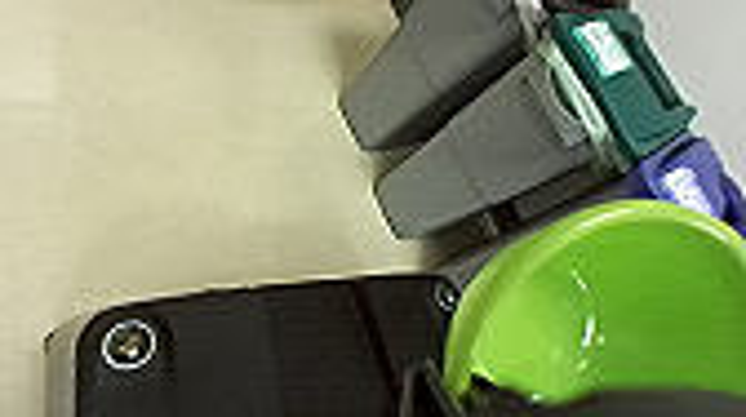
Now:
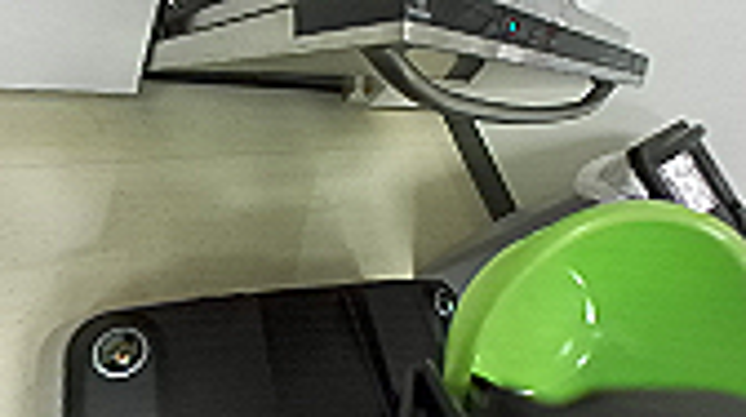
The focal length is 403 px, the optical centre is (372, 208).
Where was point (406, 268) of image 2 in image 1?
[406, 261]
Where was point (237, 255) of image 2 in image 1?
[239, 250]
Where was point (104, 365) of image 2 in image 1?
[113, 357]
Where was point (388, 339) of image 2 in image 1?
[390, 330]
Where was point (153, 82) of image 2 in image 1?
hidden
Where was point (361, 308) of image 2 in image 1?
[363, 300]
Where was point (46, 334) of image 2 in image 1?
[53, 330]
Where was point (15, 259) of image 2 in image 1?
[21, 257]
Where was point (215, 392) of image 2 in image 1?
[222, 383]
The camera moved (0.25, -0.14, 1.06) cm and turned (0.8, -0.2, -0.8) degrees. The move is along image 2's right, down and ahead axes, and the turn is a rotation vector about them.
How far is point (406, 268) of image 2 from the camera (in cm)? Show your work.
Same point in image 1: (406, 261)
Lens distortion: small
Corrected for the turn = (406, 261) rotated by (-0.8, 0.2, 0.8) degrees = (407, 267)
Shift in x = 407 - 406 = 1 px, too small to triangulate
Depth ≈ 116.9 cm
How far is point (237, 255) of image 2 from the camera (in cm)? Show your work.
Same point in image 1: (239, 250)
Lens distortion: small
Corrected for the turn = (239, 250) rotated by (-0.8, 0.2, 0.8) degrees = (240, 254)
Shift in x = 240 - 237 = 3 px, too small to triangulate
Depth ≈ 89.4 cm
